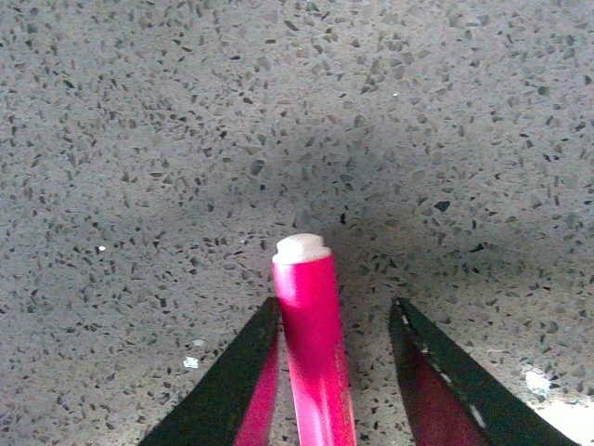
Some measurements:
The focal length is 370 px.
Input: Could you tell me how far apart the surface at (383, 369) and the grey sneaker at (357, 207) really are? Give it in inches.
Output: not in this picture
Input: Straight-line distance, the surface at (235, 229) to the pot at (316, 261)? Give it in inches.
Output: no pot in view
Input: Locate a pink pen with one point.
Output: (314, 345)
